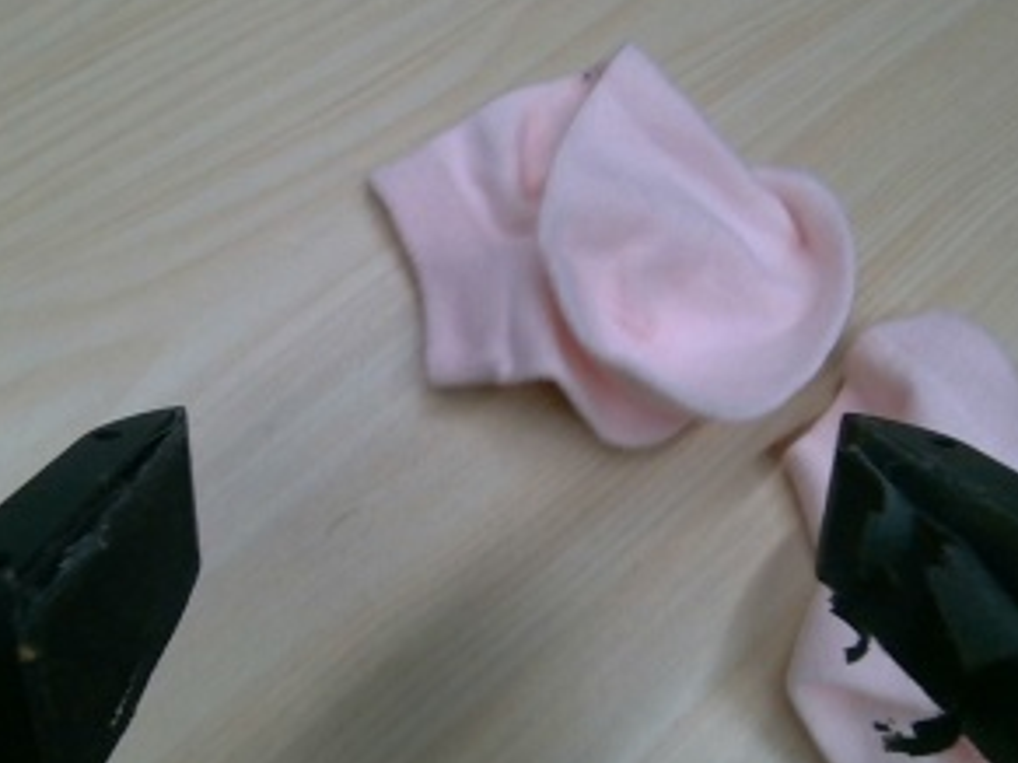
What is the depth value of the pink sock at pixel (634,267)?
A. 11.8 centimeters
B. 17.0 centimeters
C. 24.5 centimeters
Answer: B
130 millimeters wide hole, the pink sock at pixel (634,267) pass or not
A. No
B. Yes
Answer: B
